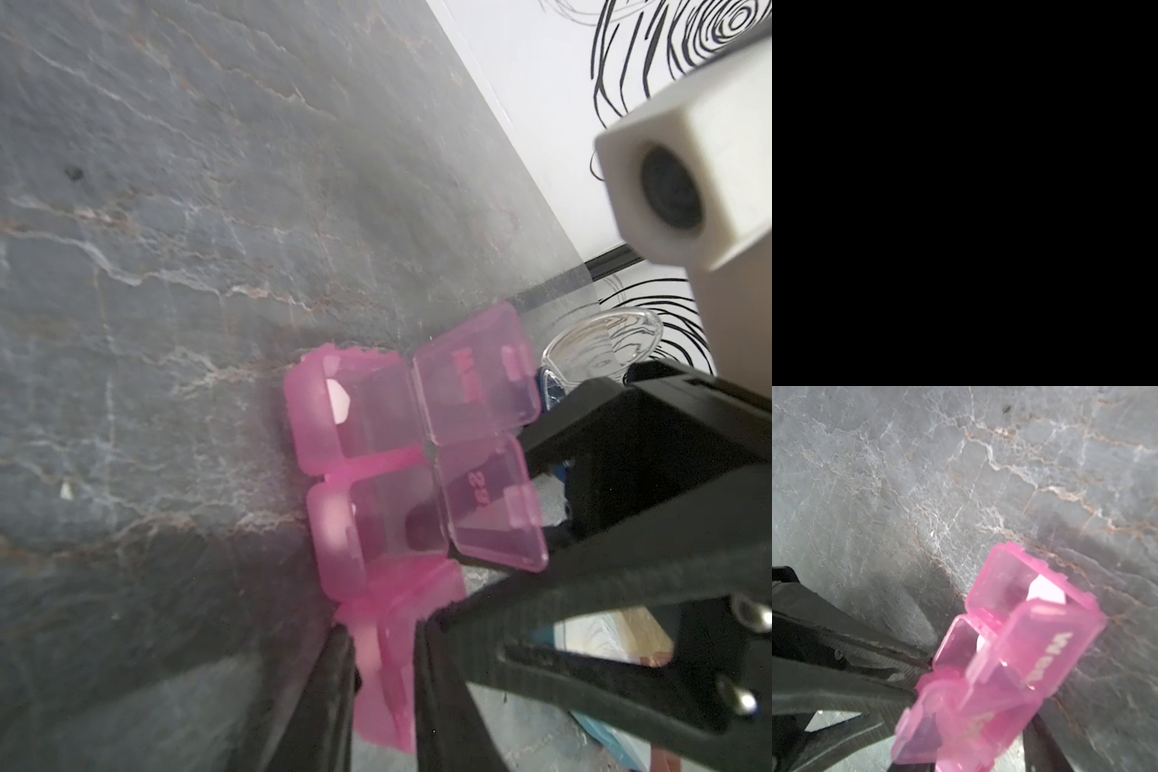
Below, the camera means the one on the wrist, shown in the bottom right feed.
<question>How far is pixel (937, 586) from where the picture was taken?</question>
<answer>~12.7 cm</answer>
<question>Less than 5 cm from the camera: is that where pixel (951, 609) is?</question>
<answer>no</answer>
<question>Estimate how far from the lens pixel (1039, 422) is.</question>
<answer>~9.9 cm</answer>
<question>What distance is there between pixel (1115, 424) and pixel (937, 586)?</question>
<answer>~9.6 cm</answer>
